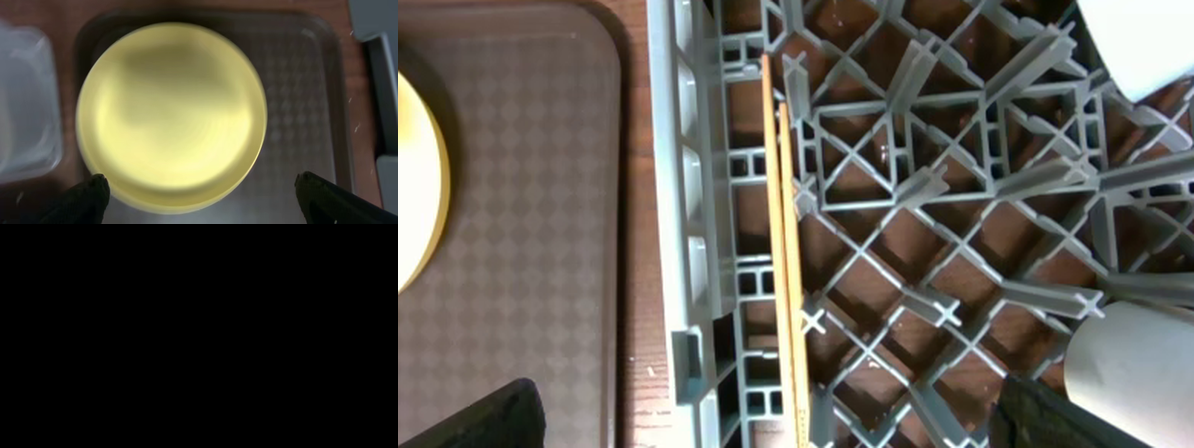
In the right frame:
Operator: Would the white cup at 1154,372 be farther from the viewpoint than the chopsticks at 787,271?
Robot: no
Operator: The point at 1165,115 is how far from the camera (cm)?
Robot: About 27.8cm.
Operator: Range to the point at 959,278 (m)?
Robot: It's roughly 0.289m from the lens.
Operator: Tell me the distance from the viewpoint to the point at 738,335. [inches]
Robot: It's about 11.0in away.
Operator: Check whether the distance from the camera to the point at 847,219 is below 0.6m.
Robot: yes
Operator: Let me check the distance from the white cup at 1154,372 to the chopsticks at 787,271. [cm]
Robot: Roughly 16.7cm.
